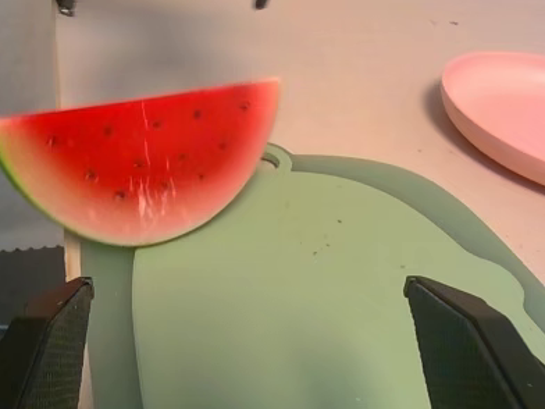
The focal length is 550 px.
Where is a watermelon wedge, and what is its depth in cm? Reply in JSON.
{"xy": [135, 173], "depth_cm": 25.1}
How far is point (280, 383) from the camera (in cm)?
22.0
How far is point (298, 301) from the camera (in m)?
0.253
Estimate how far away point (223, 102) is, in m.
0.249
